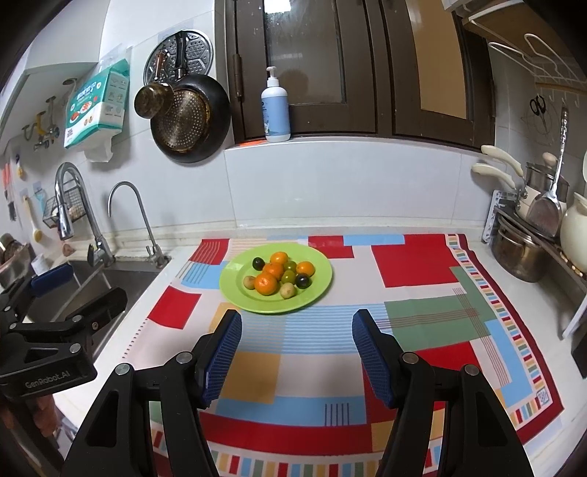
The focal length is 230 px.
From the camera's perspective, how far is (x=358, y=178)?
488 mm

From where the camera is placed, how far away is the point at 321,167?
48.2cm

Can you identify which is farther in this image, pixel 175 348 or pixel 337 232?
pixel 337 232

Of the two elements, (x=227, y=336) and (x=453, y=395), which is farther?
(x=227, y=336)

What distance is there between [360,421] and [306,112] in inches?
23.85

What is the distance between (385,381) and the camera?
0.221ft

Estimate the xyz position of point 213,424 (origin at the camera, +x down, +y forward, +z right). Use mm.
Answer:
(208, 200, -101)

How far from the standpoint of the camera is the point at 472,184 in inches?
17.60

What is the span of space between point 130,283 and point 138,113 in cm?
43.2

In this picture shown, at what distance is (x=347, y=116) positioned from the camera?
1.540 feet

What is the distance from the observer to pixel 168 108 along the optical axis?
37.3 centimetres

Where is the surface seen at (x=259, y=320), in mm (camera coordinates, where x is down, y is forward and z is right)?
(111, 355, -61)

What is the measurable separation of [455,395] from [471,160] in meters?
0.605

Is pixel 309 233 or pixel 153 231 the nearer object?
pixel 309 233

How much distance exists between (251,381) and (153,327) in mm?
213

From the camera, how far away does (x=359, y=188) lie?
50.0 centimetres

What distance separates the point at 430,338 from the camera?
286 mm
